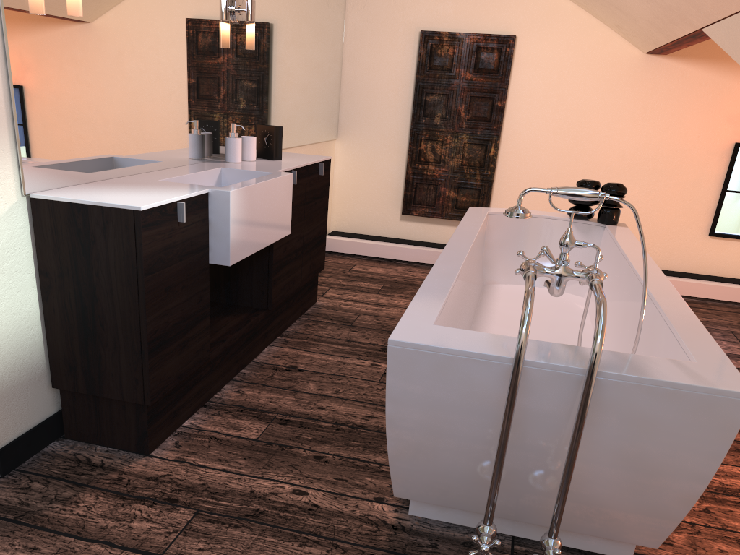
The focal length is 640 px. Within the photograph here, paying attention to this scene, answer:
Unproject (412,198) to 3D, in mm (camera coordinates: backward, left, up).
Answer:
(-4808, -323, 787)

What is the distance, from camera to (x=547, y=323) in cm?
282

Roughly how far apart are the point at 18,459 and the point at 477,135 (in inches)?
141

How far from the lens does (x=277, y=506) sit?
1.95 meters

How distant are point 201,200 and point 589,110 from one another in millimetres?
3207

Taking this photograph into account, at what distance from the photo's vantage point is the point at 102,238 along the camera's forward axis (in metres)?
1.87

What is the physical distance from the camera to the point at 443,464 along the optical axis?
1717 millimetres

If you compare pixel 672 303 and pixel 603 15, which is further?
pixel 603 15

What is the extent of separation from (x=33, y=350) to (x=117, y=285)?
39 cm

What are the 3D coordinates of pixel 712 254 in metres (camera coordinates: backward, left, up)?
(-4.50, -2.41, 0.35)

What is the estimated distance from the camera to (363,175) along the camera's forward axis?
193 inches

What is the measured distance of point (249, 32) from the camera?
2994mm

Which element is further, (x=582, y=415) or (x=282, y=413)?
(x=282, y=413)

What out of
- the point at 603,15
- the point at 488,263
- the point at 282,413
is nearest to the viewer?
the point at 282,413

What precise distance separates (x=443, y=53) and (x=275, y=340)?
98.6 inches

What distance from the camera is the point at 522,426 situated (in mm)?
1558

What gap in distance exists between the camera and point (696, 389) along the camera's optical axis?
4.53ft

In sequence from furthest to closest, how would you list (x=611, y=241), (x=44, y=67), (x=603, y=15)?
(x=603, y=15)
(x=611, y=241)
(x=44, y=67)

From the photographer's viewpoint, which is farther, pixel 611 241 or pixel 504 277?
pixel 504 277

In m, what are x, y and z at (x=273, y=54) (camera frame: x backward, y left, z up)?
(-3.47, 0.52, 1.35)

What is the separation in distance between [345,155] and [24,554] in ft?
12.3

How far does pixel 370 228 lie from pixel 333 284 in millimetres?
1013

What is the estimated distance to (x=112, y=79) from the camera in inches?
85.8
